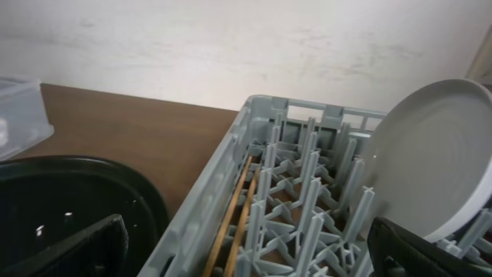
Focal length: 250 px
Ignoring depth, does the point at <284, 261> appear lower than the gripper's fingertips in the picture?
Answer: yes
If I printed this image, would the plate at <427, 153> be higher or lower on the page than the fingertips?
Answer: higher
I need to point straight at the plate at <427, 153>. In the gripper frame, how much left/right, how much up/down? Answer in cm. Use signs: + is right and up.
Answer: 19.7, -5.4
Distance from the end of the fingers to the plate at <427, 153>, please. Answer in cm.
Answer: 26.2
